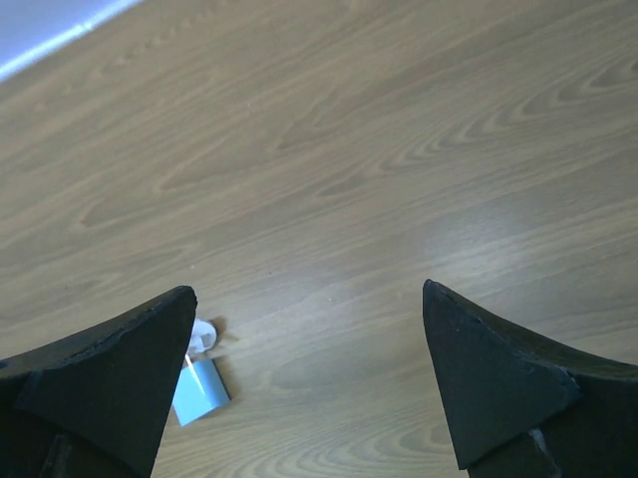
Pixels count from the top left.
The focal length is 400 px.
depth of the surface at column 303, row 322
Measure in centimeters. 33.5 cm
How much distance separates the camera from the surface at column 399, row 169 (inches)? 12.9 in
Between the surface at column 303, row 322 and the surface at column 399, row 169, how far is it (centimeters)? 15.1 cm
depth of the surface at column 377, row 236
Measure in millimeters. 326 mm
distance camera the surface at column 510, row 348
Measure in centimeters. 8.3 cm
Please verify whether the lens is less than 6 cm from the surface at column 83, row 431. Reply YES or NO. NO
